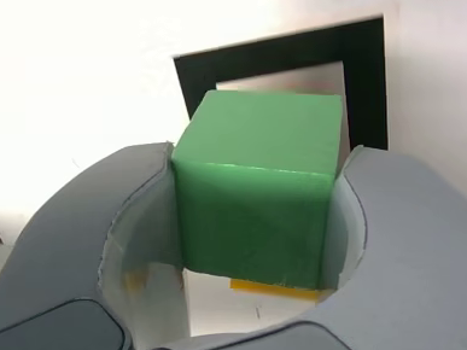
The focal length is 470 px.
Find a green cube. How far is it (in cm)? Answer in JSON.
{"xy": [256, 155], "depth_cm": 10.7}
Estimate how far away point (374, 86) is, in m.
0.221
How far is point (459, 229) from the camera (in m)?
0.078
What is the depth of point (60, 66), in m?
0.251
